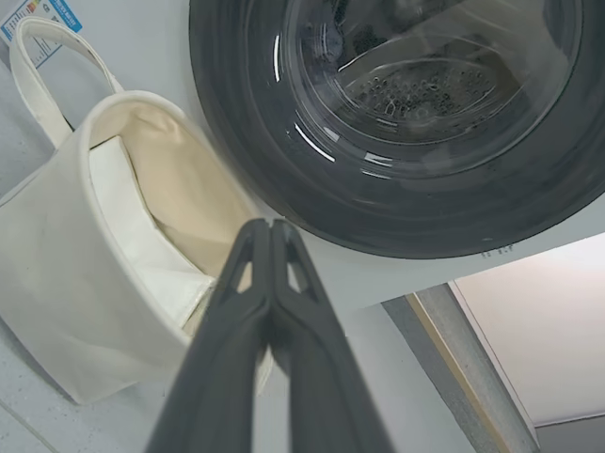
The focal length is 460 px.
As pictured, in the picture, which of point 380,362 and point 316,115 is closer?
point 316,115

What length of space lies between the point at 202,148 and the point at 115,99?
139 mm

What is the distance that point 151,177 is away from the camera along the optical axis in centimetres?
60.7

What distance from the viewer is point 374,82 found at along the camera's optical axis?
1.743 ft

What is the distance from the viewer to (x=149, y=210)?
0.636 meters

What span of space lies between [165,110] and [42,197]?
0.182 metres

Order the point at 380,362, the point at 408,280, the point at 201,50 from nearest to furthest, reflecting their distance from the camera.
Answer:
the point at 201,50
the point at 408,280
the point at 380,362

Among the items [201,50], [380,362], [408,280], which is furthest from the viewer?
[380,362]

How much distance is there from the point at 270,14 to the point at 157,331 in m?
0.345

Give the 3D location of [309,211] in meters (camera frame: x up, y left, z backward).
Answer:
(0.017, -0.009, -0.571)

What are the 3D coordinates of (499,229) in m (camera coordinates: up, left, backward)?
(-0.004, -0.225, -0.539)

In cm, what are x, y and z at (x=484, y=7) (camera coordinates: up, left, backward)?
(22.5, -18.7, -46.1)

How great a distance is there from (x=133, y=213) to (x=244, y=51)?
0.866 ft

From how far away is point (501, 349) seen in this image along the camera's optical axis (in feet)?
5.661

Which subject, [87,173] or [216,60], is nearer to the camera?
[87,173]

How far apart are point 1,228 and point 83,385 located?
7.36 inches

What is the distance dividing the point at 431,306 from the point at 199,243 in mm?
1041

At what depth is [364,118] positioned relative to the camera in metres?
0.553

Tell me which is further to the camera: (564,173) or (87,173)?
(564,173)

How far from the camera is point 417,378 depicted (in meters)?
1.500

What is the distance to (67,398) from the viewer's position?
1.727ft

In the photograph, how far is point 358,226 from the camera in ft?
1.873

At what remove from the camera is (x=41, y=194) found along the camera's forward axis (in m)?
0.414
